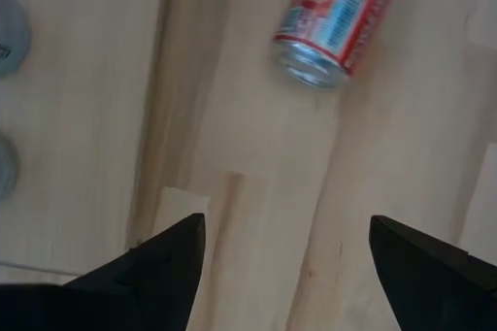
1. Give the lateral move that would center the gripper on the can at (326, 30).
About 2.8 cm right.
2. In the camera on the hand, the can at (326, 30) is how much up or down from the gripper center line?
Jog 7.6 cm up.
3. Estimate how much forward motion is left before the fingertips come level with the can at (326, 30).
About 12.9 cm along the axis.
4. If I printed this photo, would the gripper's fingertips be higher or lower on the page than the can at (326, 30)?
The gripper's fingertips are lower in the photo.
